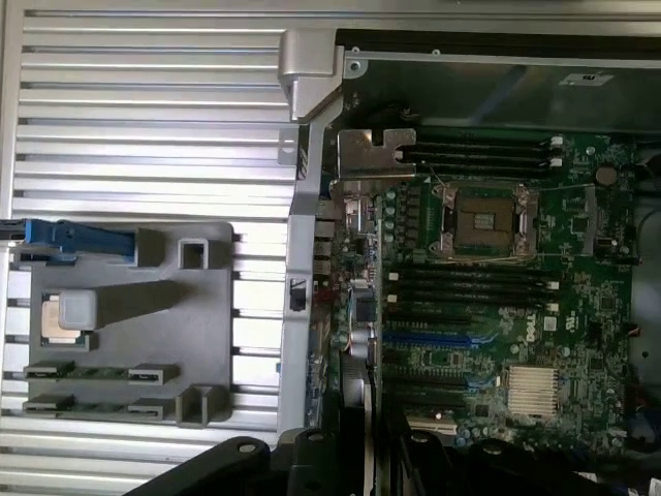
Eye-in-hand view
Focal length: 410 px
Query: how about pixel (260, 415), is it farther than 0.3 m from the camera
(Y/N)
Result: Y
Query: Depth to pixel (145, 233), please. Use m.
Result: 0.396
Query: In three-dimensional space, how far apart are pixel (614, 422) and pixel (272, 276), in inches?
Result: 14.1
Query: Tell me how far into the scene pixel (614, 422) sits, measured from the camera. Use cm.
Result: 38.2
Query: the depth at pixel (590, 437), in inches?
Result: 15.1
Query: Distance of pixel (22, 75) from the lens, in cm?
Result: 44.6
